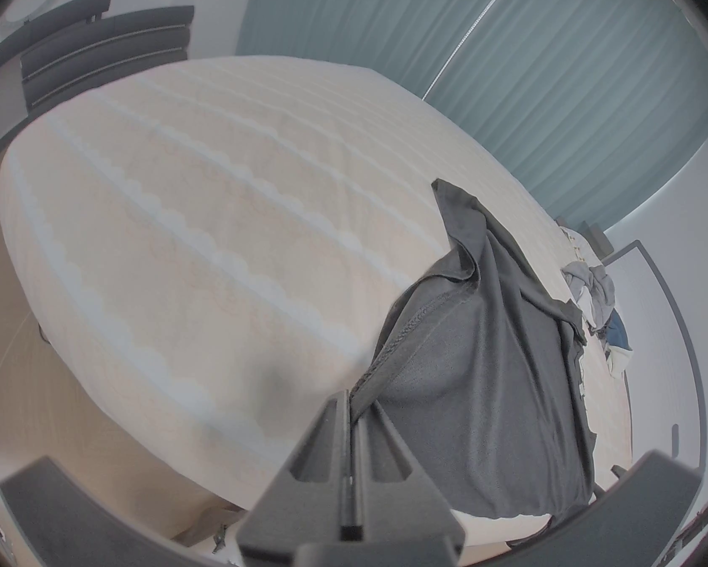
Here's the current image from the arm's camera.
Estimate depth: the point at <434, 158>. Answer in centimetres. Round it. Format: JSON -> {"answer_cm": 40}
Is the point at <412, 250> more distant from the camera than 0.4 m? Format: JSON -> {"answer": false}
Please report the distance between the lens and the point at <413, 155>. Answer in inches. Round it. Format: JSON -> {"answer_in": 14}
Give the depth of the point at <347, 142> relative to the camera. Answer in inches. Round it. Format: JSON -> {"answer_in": 11}
